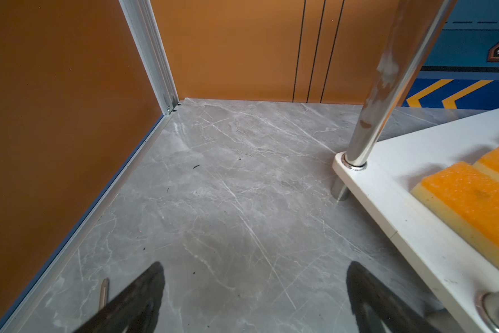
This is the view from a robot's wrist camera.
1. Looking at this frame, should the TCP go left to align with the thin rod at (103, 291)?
yes
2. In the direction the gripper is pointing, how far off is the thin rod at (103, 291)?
Something like 63 millimetres.
